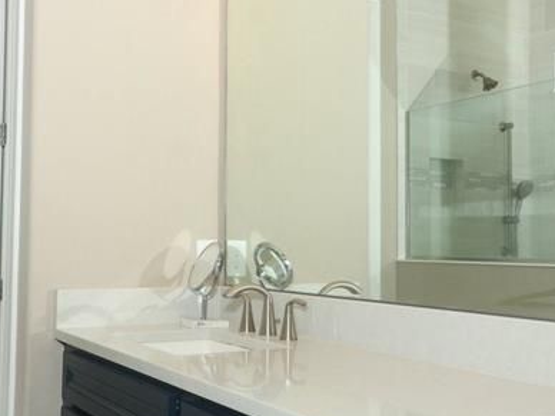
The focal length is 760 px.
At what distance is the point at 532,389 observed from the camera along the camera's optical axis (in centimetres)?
130

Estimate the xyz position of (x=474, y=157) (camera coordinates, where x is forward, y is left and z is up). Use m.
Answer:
(1.58, -0.41, 0.10)

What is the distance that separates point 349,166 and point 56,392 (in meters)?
1.04

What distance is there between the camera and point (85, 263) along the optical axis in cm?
217

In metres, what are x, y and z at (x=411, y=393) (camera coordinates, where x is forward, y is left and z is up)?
(1.26, -0.23, -0.32)

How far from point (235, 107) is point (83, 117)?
0.48 meters

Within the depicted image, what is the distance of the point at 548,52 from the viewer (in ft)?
4.58

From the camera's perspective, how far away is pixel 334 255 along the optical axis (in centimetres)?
201

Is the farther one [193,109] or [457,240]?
[193,109]

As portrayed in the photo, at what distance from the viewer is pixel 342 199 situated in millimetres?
2017

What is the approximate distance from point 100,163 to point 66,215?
18cm

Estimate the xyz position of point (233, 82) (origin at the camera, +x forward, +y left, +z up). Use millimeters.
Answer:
(2429, 136, 399)

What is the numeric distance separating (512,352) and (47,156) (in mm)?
1358

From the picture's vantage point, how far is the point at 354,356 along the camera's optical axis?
1714 millimetres

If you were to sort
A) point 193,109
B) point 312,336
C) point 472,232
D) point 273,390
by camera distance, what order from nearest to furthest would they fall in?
point 273,390 → point 472,232 → point 312,336 → point 193,109

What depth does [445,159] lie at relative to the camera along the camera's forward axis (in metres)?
1.67

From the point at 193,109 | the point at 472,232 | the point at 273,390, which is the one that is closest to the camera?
the point at 273,390

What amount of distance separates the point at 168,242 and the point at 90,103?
474 millimetres

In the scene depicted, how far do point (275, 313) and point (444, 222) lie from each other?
2.18 feet

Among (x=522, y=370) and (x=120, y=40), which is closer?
(x=522, y=370)

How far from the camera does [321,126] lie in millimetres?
2113

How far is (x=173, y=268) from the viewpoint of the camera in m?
2.36
